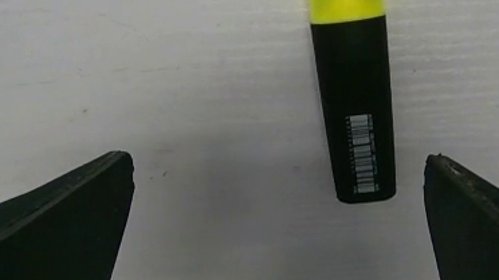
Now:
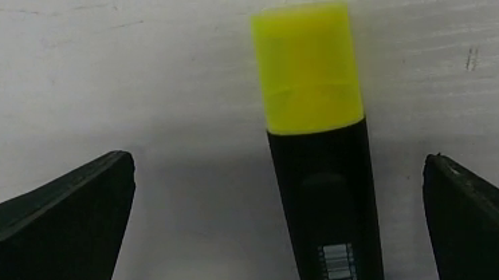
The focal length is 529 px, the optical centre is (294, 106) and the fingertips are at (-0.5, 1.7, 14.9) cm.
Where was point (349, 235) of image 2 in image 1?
[370, 106]
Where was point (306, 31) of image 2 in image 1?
out of view
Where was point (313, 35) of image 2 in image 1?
out of view
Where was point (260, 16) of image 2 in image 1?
out of view
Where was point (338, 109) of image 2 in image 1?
[367, 4]
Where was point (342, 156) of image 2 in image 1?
[368, 40]
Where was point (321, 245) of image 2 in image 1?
[348, 115]
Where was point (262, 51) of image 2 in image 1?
out of view
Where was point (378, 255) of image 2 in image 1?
[391, 132]
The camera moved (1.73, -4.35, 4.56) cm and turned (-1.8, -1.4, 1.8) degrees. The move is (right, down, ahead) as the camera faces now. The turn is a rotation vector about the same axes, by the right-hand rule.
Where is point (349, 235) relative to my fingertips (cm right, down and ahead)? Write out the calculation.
In image 1: (370, 106)
Lens distortion: small
Corrected for the turn = (370, 106) rotated by (1.8, 1.4, -1.8) degrees = (383, 87)
Disparity in y = 87 − 235 = -148 px
Pixels from centre = 87 − 106 = -19 px
Depth = (focal length × move down − pixels from centre × move ahead) ÷ disparity = (529 × (-4.35) − (-19) × 4.56) ÷ (-148) = (-2301.15 − (-86.64)) ÷ (-148) = -2214.51 ÷ (-148) = 15.0 cm
Right of the camera = (x − centre x) × depth ÷ focal length = (349 − 294) × 15.0 ÷ 529 = 1.6 cm
Down from the camera = (y − centre y) × depth ÷ focal length = (235 − 106) × 15.0 ÷ 529 = 3.7 cm
Offset = (right, down, depth) − fingertips = (1.6, 3.7, 15.0) − (-0.5, 1.7, 14.9) = (2.1, 2.0, 0.1) cm
Between the fingers? maybe
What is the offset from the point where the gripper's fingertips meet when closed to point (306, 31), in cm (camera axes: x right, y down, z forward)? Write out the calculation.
In image 1: out of view, so can't triangulate
Depth by eye ≈ 13.4 cm
Right of the camera = (x − centre x) × depth ÷ focal length = (306 − 294) × 13.4 ÷ 529 = 0.3 cm
Down from the camera = (y − centre y) × depth ÷ focal length = (31 − 106) × 13.4 ÷ 529 = -1.9 cm
Offset = (right, down, depth) − fingertips = (0.3, -1.9, 13.4) − (-0.5, 1.7, 14.9) = (0.8, -3.6, -1.5) cm
Between the fingers? no
